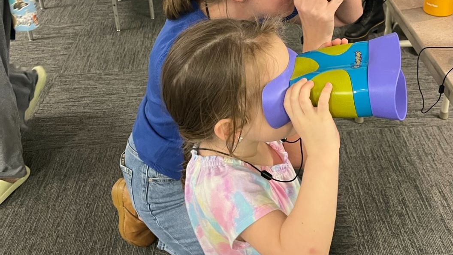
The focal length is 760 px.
the brown shoe @ (129, 217) or the black boot @ (367, 18) nearer camera	the brown shoe
width of the toy binoculars @ (348, 80)	0.11 m
max dimension of the toy binoculars @ (348, 80)	0.22 m
depth of the toy binoculars @ (348, 80)	1.17 m
